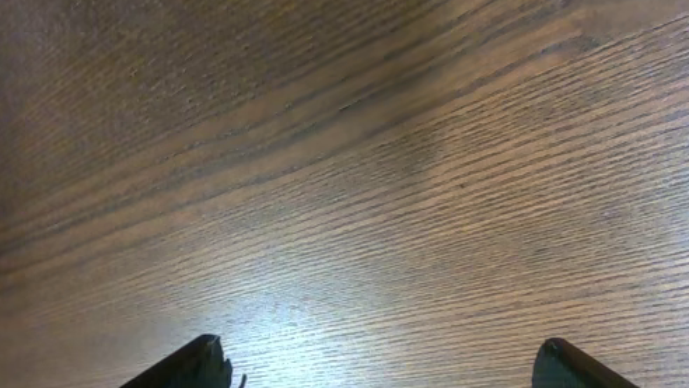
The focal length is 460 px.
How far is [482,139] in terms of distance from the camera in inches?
5.30

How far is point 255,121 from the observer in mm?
165

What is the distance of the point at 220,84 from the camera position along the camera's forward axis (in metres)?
0.166

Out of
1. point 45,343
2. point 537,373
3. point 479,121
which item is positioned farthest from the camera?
point 45,343

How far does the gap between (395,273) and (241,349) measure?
0.094 meters

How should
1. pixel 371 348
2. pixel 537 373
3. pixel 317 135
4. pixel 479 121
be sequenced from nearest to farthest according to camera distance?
pixel 537 373
pixel 479 121
pixel 317 135
pixel 371 348

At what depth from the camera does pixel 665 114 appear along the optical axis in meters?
0.112

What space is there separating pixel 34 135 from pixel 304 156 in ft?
0.454

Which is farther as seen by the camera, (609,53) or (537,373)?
(609,53)

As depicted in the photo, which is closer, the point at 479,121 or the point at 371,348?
the point at 479,121

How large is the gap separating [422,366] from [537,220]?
0.078 m

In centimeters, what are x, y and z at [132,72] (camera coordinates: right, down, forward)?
(-8.1, -4.7, 18.0)

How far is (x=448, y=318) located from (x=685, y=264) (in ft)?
0.253

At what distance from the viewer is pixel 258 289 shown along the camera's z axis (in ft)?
0.646

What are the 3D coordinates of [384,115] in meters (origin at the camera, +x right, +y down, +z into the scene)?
(0.013, -0.025, 0.145)

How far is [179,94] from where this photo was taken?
0.572 feet

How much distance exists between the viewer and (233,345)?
218 millimetres

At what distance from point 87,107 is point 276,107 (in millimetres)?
91

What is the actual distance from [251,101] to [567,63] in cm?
10.3

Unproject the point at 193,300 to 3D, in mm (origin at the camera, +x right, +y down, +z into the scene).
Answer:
(-69, 49, 216)

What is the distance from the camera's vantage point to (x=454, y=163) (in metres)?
0.141

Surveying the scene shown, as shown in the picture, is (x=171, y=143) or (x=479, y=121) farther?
(x=171, y=143)

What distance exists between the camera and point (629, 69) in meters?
0.112
